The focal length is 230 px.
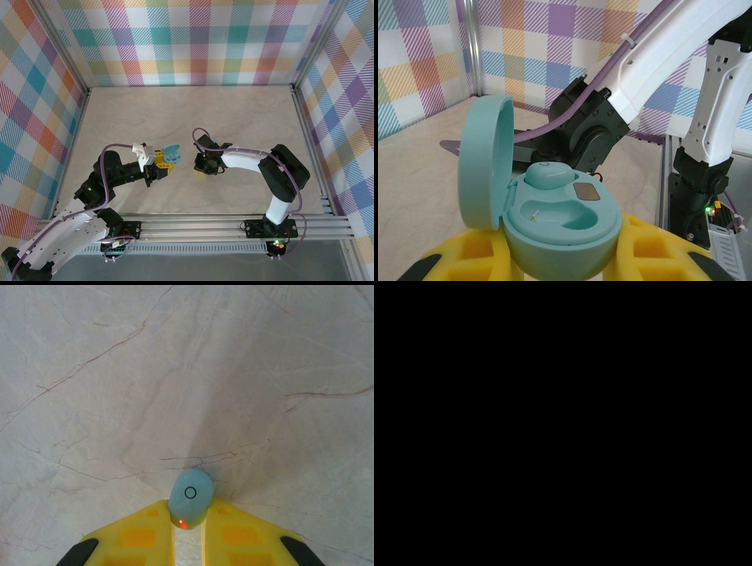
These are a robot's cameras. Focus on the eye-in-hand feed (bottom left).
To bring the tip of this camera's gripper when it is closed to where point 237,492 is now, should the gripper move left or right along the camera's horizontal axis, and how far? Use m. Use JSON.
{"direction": "right", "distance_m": 0.019}

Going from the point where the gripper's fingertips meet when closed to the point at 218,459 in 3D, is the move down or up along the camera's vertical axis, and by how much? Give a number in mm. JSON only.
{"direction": "up", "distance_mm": 23}

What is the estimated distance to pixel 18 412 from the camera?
0.397 feet

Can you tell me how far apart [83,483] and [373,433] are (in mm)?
123

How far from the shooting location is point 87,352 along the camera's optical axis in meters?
0.092

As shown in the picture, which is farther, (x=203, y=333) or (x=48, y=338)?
(x=48, y=338)

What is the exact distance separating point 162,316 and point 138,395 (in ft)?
0.098

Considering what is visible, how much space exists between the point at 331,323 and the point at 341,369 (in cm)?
1.3

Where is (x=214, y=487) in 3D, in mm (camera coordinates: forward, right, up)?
(88, 11, -23)

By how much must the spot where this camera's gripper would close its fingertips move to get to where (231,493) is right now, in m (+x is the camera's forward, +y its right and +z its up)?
(-0.005, 0.017, 0.009)

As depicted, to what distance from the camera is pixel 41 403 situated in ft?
0.368

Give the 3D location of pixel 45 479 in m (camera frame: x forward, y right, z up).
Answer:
(0.131, -0.080, -0.031)

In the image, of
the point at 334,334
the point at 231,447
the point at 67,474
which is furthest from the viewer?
the point at 67,474

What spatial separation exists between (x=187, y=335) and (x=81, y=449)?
0.075 meters

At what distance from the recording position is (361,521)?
0.073 meters

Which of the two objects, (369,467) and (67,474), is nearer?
(369,467)

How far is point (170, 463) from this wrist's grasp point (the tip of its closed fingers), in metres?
0.021

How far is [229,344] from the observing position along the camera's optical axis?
0.233 ft

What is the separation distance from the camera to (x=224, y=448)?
0.083 metres

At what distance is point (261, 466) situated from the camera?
3.15 inches

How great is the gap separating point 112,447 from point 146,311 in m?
0.058

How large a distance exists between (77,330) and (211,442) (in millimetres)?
69

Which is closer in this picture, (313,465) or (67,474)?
(313,465)

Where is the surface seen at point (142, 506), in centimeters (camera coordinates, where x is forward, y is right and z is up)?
(10.8, -2.0, -3.8)

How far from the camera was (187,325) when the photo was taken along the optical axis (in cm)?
7.4

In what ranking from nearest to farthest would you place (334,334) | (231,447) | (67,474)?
(334,334), (231,447), (67,474)

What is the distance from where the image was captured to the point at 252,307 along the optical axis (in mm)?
66
